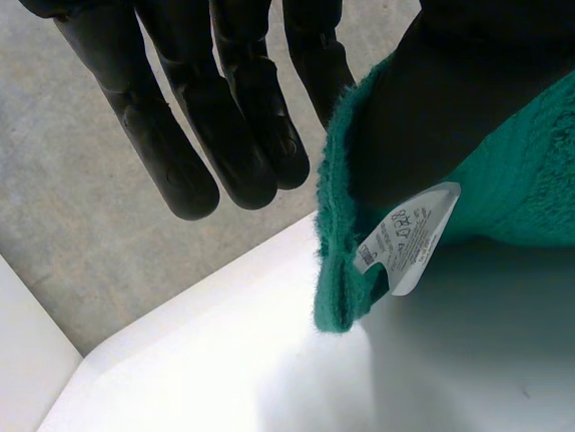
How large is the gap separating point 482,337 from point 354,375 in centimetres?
8.1

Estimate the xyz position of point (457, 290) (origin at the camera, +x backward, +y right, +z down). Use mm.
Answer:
(-261, 114, 50)

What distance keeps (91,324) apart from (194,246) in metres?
0.211

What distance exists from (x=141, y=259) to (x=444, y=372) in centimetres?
55.0

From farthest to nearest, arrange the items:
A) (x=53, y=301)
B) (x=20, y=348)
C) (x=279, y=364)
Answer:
(x=53, y=301)
(x=20, y=348)
(x=279, y=364)

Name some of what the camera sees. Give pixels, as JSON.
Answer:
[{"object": "white label", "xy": [407, 240]}]

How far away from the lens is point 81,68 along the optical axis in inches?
23.36

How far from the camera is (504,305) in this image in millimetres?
225

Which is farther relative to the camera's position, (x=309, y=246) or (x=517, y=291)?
(x=309, y=246)

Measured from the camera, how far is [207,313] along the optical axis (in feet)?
1.666

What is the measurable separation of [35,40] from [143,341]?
46.3cm

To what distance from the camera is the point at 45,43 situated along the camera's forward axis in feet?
1.902

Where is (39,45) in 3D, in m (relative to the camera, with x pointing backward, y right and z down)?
(-0.579, -0.364, -0.250)

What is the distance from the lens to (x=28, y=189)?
0.606 m

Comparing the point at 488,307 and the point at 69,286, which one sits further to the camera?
the point at 69,286

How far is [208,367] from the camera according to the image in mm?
369

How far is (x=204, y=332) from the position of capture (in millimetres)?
455

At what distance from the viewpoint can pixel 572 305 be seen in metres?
0.199
